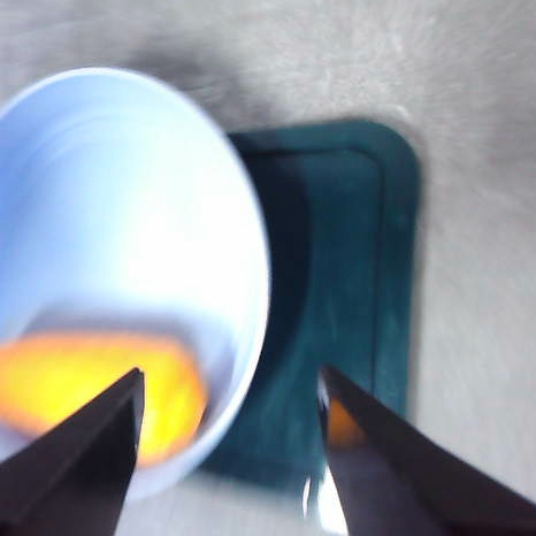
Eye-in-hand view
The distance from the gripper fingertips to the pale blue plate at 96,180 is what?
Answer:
Around 18.1 cm, I'd say.
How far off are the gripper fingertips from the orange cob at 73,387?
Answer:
12.5 cm away.
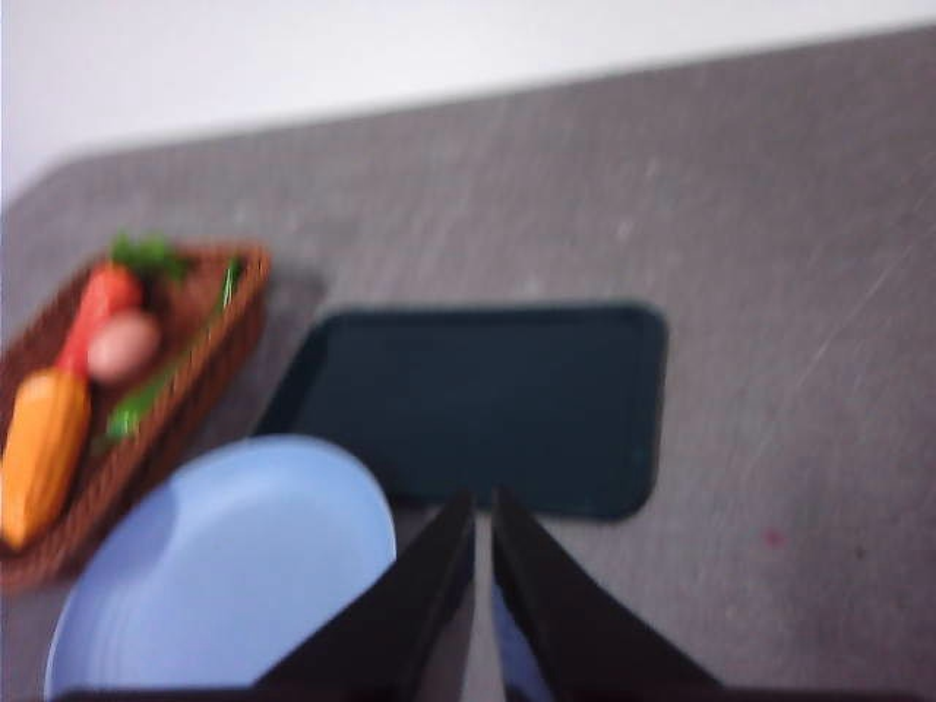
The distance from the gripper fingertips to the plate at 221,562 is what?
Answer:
Around 33.0 cm, I'd say.
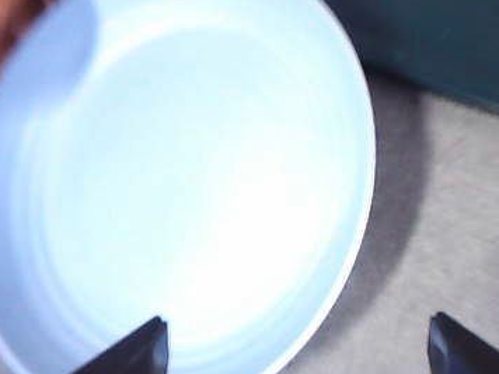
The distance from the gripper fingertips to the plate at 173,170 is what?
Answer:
Around 17.7 cm, I'd say.
